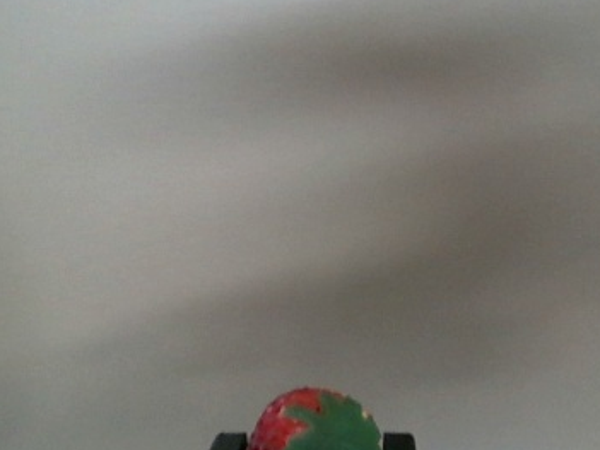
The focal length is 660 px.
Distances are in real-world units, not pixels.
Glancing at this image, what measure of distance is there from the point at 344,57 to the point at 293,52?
0.052 feet

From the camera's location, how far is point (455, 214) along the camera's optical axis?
0.219 meters

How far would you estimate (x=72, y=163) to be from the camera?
0.225 metres

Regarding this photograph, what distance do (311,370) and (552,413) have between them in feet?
0.305

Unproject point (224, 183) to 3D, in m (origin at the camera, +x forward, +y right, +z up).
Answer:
(0.223, -0.025, 0.014)

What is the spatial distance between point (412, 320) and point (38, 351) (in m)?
0.138

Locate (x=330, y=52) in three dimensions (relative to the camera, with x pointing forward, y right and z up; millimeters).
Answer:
(204, 10, 53)

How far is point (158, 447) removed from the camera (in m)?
0.265

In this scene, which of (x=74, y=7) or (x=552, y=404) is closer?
(x=74, y=7)

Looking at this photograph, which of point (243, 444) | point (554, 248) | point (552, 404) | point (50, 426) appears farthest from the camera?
point (50, 426)

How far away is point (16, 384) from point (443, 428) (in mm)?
163

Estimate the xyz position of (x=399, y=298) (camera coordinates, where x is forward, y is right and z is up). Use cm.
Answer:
(23.2, 3.5, -2.6)

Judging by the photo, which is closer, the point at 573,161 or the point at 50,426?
the point at 573,161

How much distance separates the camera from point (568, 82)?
200 mm

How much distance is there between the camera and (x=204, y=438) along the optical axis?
0.857ft

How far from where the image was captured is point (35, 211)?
232mm

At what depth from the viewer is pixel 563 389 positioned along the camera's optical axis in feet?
0.788

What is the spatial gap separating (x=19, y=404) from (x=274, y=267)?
116 millimetres

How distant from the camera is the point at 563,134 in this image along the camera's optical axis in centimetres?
20.6

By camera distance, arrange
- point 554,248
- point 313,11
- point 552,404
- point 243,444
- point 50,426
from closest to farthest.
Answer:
1. point 243,444
2. point 313,11
3. point 554,248
4. point 552,404
5. point 50,426

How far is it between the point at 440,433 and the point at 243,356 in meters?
0.081

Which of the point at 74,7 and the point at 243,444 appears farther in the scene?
the point at 74,7

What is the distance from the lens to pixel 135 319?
0.801 ft
